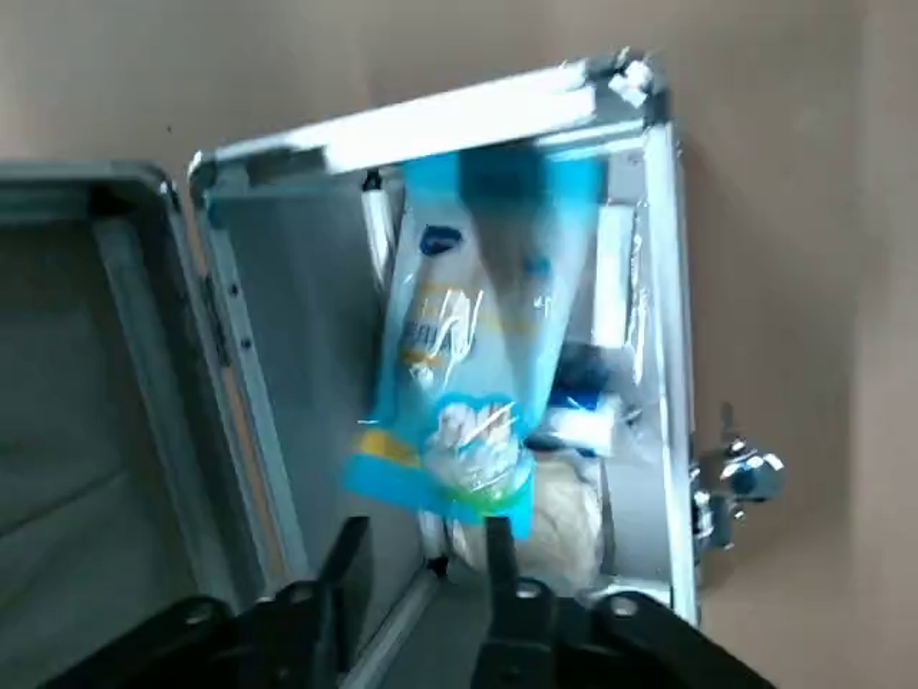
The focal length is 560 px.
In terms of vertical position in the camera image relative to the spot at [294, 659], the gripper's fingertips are further up.
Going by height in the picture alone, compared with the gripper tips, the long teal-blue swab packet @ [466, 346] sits higher.
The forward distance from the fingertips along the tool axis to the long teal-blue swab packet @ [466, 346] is 12.0 cm.
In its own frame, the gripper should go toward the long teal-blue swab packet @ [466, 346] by 1.1 cm to the right and 4.1 cm up.
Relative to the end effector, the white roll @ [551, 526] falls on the right.
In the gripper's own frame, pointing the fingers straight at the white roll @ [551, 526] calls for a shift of 5.5 cm to the right and 5.4 cm down.
